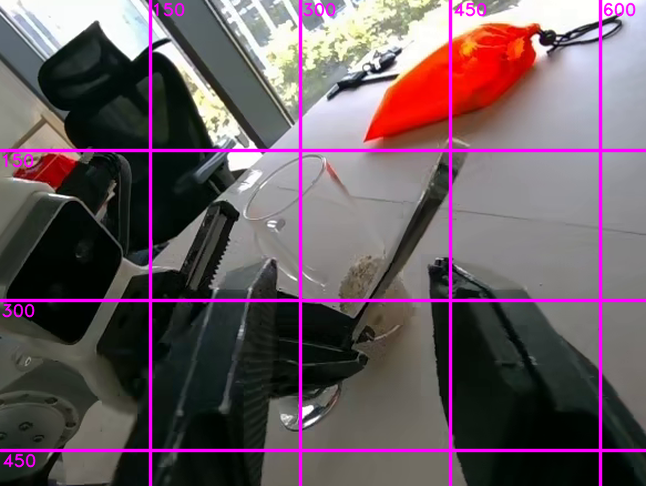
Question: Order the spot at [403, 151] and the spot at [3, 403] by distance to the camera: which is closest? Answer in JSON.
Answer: {"value": "spot at [3, 403]"}

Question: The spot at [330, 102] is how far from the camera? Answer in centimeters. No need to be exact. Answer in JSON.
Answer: {"value_cm": 80}

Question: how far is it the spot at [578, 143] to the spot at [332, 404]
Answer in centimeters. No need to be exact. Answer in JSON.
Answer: {"value_cm": 28}

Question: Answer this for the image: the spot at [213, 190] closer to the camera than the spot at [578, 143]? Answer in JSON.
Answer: {"value": false}

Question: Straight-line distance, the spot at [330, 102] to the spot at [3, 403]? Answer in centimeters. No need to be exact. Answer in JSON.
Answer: {"value_cm": 70}

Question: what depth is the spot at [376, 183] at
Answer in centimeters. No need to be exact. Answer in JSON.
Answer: {"value_cm": 49}

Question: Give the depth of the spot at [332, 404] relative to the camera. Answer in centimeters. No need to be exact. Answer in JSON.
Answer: {"value_cm": 30}

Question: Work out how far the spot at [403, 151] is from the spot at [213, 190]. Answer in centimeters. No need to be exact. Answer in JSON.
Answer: {"value_cm": 66}

